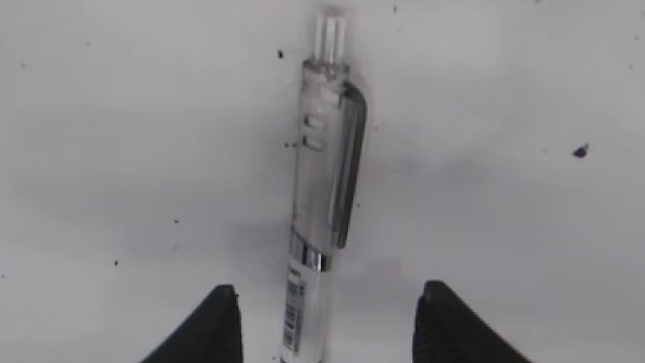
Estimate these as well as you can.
From the fingertips, the distance to the grey pen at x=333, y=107 comes to 4 centimeters.
